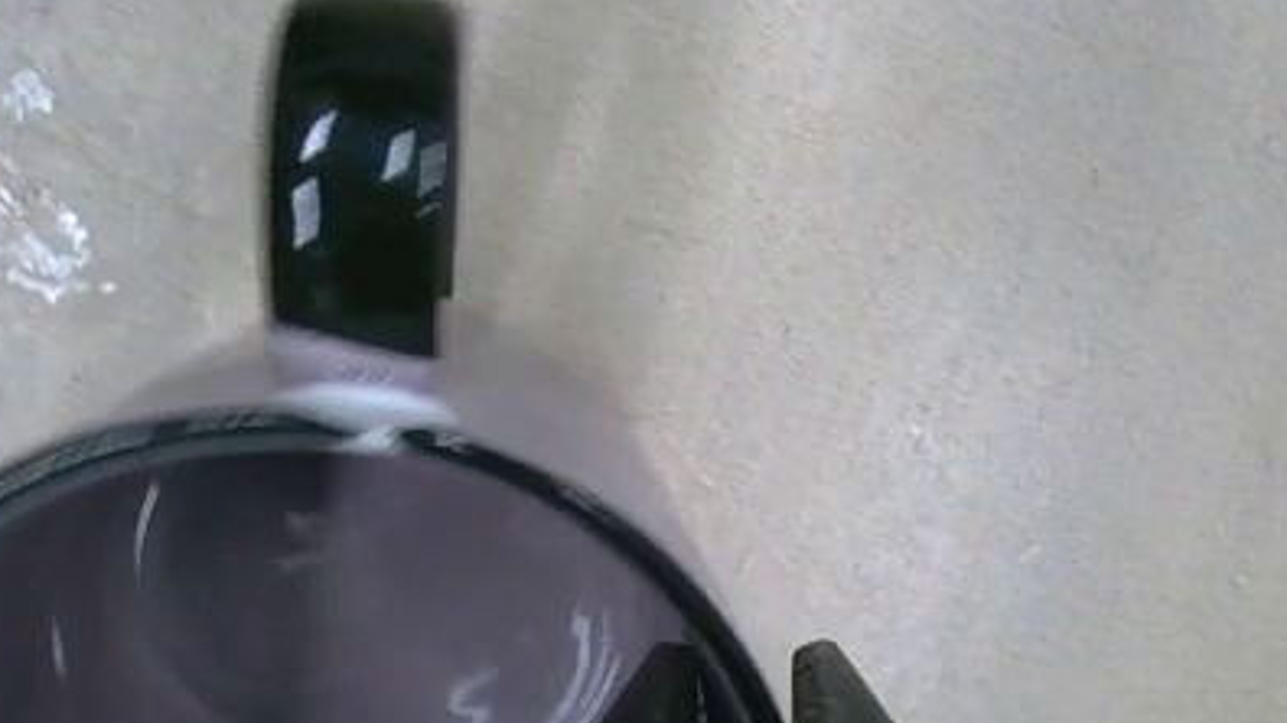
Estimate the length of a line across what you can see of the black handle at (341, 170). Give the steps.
True span ≈ 1.5 cm
Edges: (268, 170), (454, 170)
Span in pixels = 454 − 268 = 186 px
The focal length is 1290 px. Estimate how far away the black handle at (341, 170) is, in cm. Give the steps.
Depth = focal length × true span / span in pixels = 1290 × 1.5 / 186 = 10.4 cm
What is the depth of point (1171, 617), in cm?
21.9
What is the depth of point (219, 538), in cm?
17.2
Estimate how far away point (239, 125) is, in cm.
17.2
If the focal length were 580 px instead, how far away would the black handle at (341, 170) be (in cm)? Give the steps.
Depth = focal length × true span / span in pixels = 580 × 1.5 / 186 = 4.7 cm
